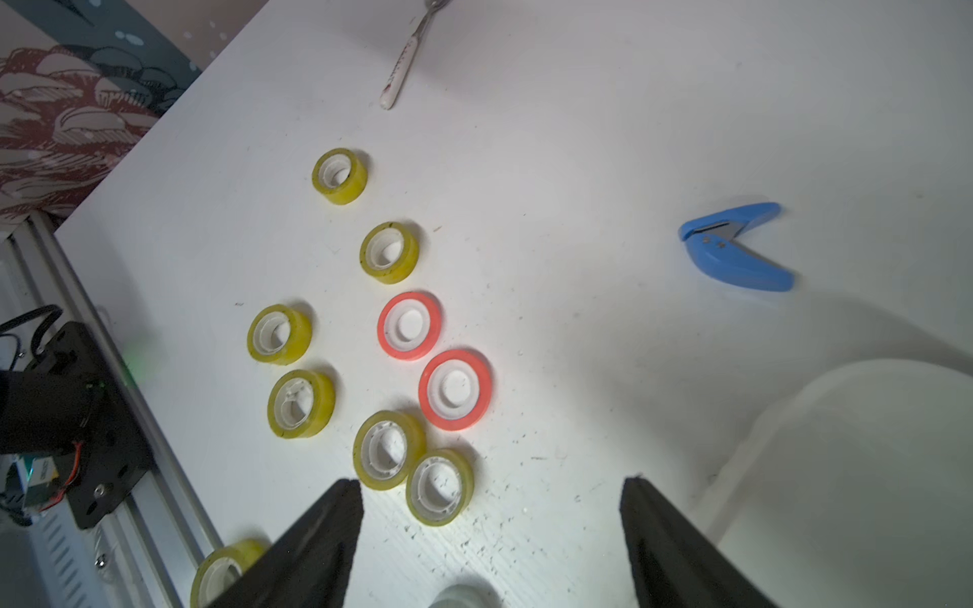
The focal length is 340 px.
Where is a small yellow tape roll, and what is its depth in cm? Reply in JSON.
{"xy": [390, 440], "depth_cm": 25.4}
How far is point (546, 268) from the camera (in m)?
0.264
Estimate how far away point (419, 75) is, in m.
0.353
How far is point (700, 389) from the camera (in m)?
0.219
